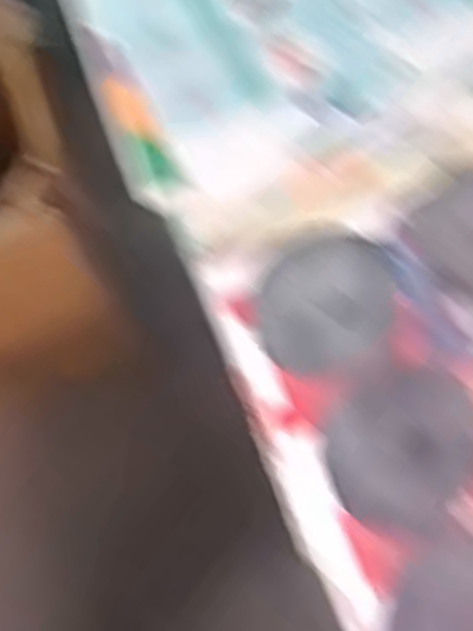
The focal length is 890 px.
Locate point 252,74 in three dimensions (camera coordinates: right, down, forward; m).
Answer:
(0.018, -0.258, 0.956)

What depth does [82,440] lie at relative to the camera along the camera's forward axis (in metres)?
2.018

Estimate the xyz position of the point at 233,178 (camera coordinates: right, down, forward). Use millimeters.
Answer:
(-3, -140, 920)

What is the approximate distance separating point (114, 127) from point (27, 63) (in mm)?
356

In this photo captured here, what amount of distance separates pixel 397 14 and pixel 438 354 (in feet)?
1.316

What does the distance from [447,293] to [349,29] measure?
12.98 inches

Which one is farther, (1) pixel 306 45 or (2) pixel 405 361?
(1) pixel 306 45

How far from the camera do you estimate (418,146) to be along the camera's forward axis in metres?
0.895

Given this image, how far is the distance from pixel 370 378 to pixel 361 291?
3.38 inches

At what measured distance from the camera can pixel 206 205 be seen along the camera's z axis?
91.3 cm

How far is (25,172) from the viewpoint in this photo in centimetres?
118.3

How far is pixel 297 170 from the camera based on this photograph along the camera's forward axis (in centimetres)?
90.9

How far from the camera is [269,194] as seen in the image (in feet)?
2.974

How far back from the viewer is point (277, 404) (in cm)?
81.1

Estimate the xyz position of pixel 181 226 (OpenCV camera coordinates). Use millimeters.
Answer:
(-54, -90, 905)

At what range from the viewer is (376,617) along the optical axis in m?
0.735

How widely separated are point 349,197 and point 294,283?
0.352ft

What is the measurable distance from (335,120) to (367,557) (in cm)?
44.2

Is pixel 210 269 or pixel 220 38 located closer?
pixel 210 269

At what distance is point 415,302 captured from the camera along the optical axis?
0.829 metres
